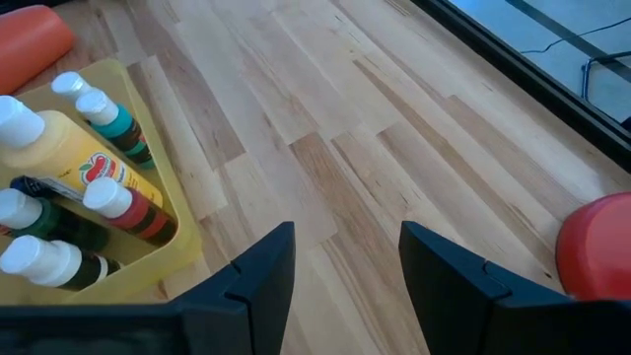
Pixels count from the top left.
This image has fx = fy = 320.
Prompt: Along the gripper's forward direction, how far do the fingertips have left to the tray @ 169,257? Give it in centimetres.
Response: 13.4

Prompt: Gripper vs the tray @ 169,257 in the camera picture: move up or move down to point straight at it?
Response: down

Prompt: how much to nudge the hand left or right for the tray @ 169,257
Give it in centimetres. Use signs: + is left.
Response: +14.2

